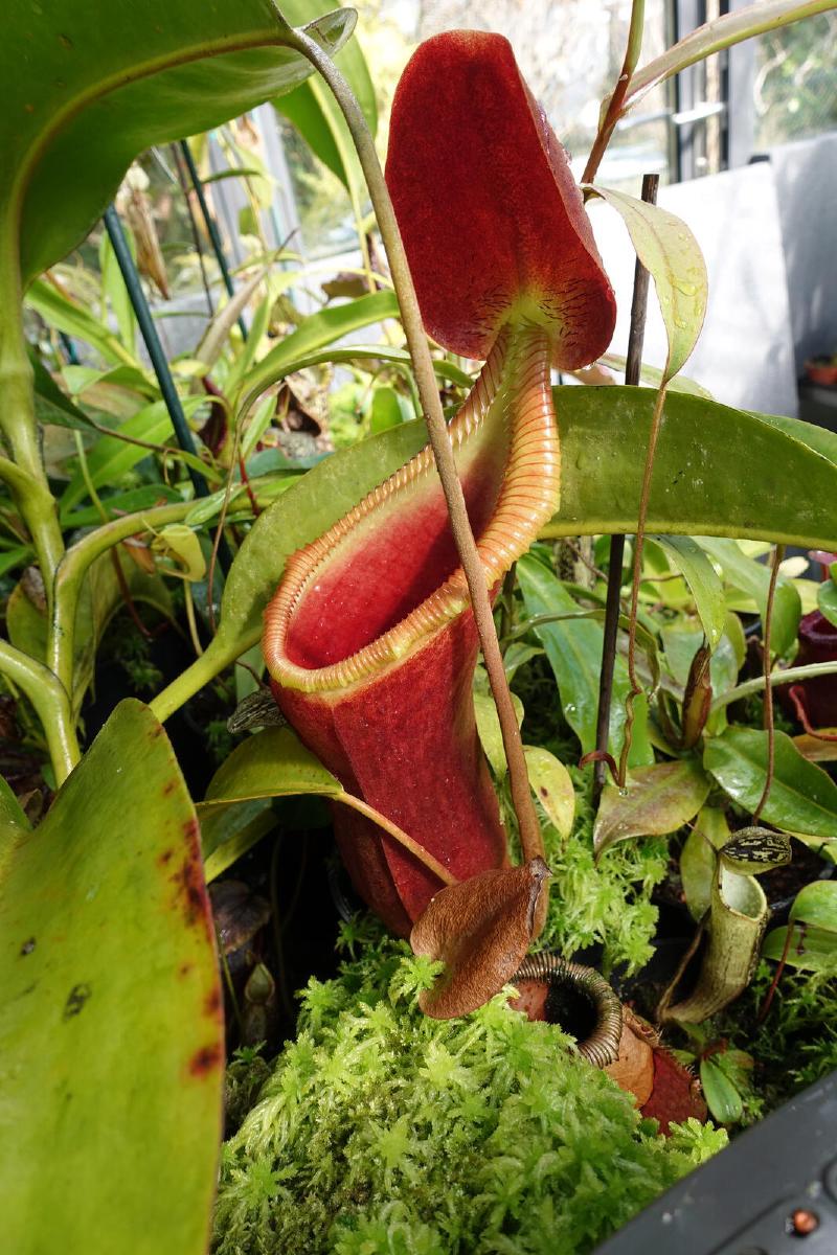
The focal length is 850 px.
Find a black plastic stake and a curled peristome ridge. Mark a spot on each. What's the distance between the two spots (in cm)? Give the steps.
Black plastic stake: pixel (617, 541), depth ≈ 30.8 cm
Curled peristome ridge: pixel (493, 545), depth ≈ 24.0 cm
Offset across the image ≈ 5.2 cm
Depth offset = 30.8 - 24.0 = 6.8 cm
Distance = √(offset across the image² + depth offset²) = √(5.2² + 6.8²) = 8.6 cm
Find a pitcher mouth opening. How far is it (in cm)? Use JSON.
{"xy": [414, 535], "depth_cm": 28.9}
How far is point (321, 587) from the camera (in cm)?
28.9
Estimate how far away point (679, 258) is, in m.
0.204
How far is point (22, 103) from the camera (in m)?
0.290
